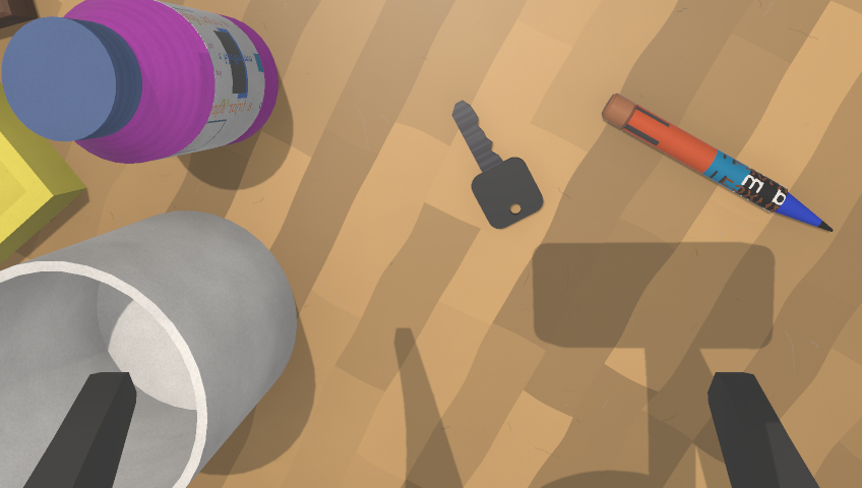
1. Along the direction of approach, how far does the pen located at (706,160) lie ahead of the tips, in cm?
13.5 centimetres
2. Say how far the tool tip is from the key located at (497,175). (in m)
0.161 metres
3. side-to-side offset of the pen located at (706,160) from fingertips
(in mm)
95 millimetres right
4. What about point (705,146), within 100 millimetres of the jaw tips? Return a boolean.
False
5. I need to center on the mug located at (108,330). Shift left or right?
Left
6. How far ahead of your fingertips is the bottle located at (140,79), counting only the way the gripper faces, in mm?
101 millimetres
